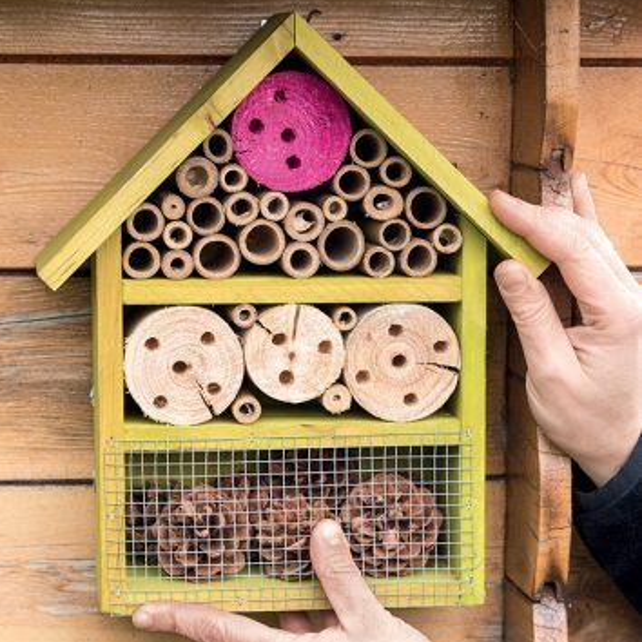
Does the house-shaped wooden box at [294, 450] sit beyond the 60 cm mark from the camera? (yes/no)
yes
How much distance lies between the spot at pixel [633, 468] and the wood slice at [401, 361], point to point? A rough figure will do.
14 cm
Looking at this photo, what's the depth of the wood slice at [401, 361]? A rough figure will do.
108 cm
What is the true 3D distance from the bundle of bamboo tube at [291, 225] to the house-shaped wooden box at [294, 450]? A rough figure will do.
13 cm
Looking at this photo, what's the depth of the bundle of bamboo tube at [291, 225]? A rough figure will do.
107 cm
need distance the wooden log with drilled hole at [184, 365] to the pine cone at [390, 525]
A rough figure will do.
15 cm
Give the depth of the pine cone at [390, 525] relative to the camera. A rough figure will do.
110 cm
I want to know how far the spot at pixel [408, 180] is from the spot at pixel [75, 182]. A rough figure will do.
19 cm
